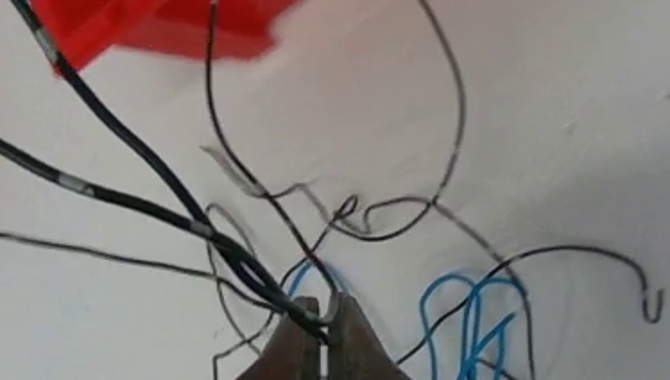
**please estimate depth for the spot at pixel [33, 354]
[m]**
0.386m.

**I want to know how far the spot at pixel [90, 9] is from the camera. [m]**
0.262m.

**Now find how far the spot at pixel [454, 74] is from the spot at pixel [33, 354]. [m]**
0.258m.

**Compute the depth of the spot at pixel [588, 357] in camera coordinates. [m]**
0.249m.

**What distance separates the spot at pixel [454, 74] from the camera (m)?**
0.269m.

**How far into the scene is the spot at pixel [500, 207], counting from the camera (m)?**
0.262m.

